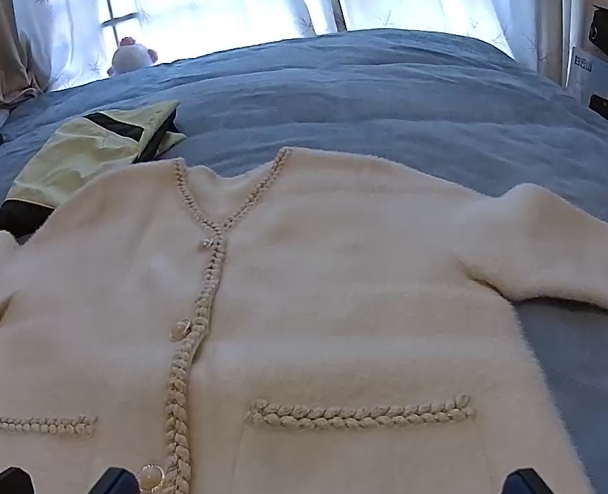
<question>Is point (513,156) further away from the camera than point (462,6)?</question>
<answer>No.</answer>
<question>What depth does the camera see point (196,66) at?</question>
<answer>44.4 in.</answer>
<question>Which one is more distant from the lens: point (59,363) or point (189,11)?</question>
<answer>Point (189,11).</answer>
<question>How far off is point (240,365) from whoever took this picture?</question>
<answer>11.3 in.</answer>
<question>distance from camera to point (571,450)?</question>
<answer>8.2 in.</answer>
